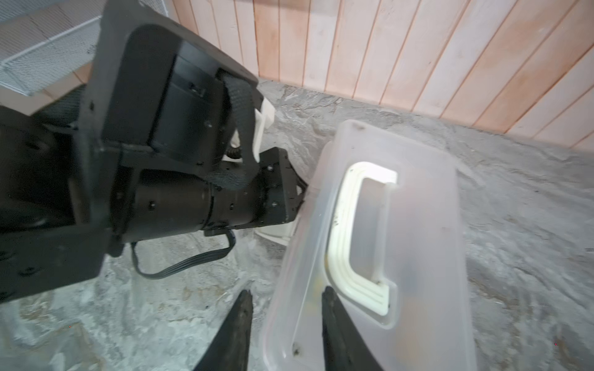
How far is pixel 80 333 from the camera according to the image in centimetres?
26.7

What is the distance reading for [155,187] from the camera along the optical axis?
12.1 centimetres

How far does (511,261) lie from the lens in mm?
305

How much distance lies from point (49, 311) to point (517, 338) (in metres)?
0.608

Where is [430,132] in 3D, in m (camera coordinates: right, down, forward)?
(0.324, -0.102, 0.452)

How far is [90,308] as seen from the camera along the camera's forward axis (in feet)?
0.926

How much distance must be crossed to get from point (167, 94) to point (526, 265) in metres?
0.482

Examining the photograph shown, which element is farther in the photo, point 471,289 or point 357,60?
point 357,60

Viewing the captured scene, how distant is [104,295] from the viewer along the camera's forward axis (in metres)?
0.291

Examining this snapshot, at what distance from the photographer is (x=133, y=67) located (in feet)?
0.271

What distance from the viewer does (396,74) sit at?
478mm

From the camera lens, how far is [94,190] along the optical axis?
0.092m

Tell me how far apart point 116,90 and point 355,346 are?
122mm

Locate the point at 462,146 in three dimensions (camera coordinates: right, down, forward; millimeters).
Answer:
(371, -69, 427)

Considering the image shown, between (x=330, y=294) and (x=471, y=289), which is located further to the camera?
(x=471, y=289)

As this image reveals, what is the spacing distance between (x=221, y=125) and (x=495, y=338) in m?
0.391

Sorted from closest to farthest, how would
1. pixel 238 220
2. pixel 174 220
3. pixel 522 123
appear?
pixel 174 220, pixel 238 220, pixel 522 123
